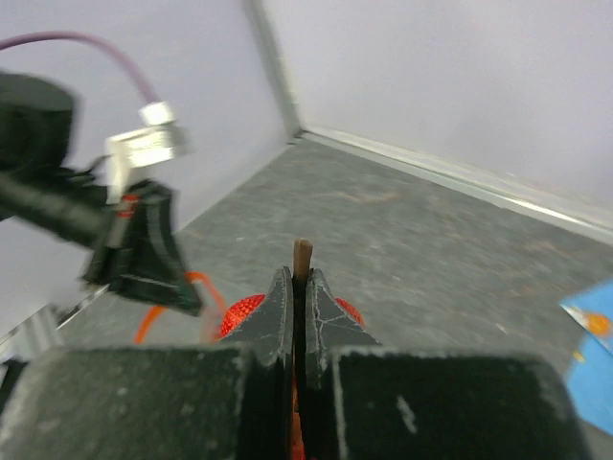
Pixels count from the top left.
What's the straight distance from the surface at (215, 307) over to the surface at (144, 40)?
A: 1.08 m B: 0.53 m
B
Along the viewing direction, how far away is the surface at (316, 86)?
A: 0.41 m B: 1.87 m C: 0.88 m D: 0.19 m
C
Tell me which of the surface at (215, 307) and the surface at (0, 131) is more distant from the lens.
A: the surface at (0, 131) B: the surface at (215, 307)
B
Relative to the surface at (426, 210), how far back does the surface at (193, 123) sit?
A: 0.17 m B: 0.27 m
A
In this picture, how far from the camera is the surface at (144, 40)?
A: 0.71 m B: 1.52 m
A
Any idea how far the surface at (316, 86) is from the surface at (24, 138)?
A: 0.70 m B: 0.13 m C: 0.40 m D: 0.23 m
A
What is the true 3D distance from the surface at (426, 210) to the surface at (193, 123)?
A: 0.54 m B: 0.30 m
A
How far into the scene is the surface at (24, 138), counting from the camera?
A: 0.28 m B: 0.55 m
A
